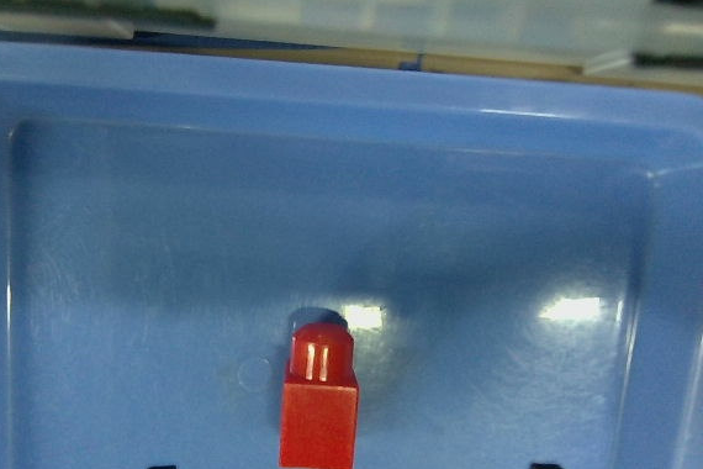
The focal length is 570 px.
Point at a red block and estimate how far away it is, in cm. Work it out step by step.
Location: (321, 385)
Endpoints: (315, 468), (325, 324)
Span in the image = sqrt((325 - 315)^2 + (468 - 324)^2) = 144 px
True span: about 5.9 cm
Distance from the camera = focal length * true span / span in the image = 570 * 5.9 / 144 = 23.4 cm
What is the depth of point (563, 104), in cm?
21.9
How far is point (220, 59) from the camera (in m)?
0.21
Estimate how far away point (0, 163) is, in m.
0.24
